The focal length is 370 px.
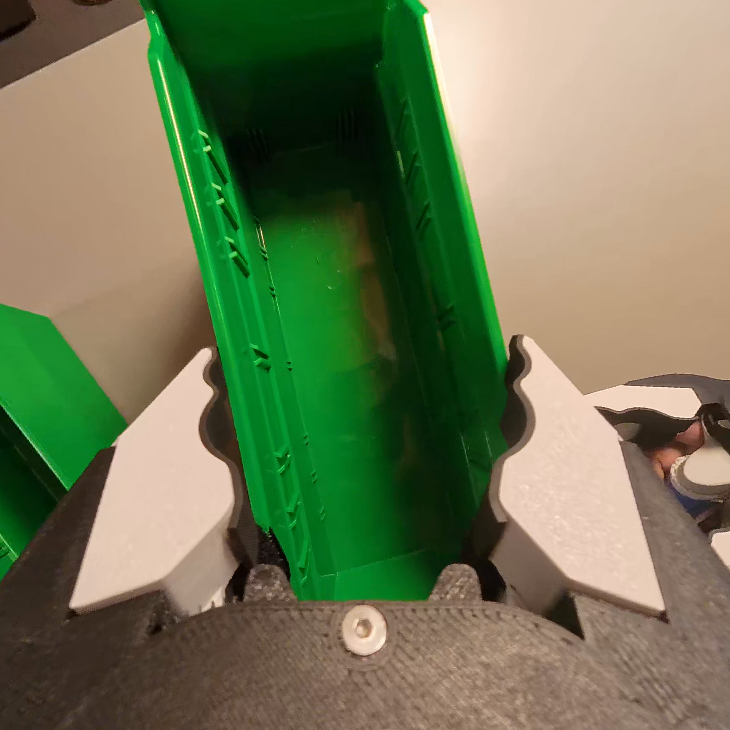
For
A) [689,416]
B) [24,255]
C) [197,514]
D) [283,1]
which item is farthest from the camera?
[24,255]

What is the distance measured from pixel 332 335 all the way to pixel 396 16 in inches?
5.70

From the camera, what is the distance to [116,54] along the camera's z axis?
0.960 feet

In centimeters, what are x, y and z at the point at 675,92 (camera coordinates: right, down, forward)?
(25.6, -22.3, 31.9)

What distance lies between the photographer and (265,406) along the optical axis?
153 millimetres

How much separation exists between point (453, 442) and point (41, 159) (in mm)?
364

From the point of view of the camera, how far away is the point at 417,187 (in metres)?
0.17

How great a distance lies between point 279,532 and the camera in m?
0.14

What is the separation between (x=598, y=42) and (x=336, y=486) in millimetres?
404

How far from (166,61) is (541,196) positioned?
0.28 meters

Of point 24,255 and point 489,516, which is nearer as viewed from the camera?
point 489,516

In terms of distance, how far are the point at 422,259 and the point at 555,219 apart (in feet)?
0.63

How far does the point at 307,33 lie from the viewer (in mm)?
167

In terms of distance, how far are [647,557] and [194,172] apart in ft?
0.56

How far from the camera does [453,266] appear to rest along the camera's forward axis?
6.12 inches

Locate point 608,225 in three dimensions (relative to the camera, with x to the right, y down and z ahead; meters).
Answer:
(0.202, -0.114, 0.316)

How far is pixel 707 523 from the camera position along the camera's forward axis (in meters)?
0.24

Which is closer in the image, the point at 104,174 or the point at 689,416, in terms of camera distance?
the point at 689,416

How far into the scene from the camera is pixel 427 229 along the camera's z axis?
0.17 m

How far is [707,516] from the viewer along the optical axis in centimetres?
25.2

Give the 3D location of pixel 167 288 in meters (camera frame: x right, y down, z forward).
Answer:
(-0.155, -0.059, 0.295)

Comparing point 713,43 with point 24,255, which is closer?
point 24,255

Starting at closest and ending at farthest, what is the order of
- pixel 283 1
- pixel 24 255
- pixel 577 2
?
1. pixel 283 1
2. pixel 24 255
3. pixel 577 2
